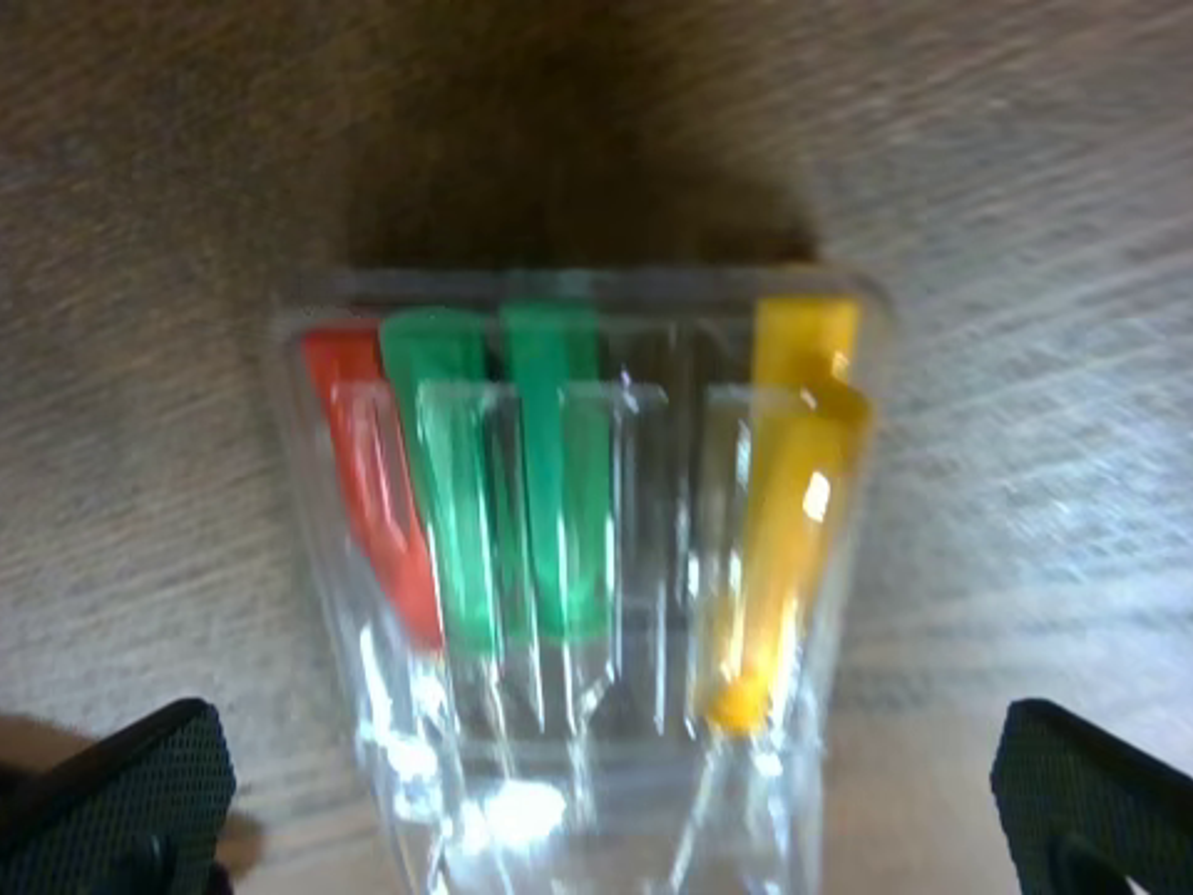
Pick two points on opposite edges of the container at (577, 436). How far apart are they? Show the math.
Real span ≈ 8.7 cm
Edge pixels: (316, 581), (848, 581)
Span in the image = 848 - 316 = 532 px
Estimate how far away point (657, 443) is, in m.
0.117
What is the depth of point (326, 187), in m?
0.103
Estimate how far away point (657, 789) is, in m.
0.155
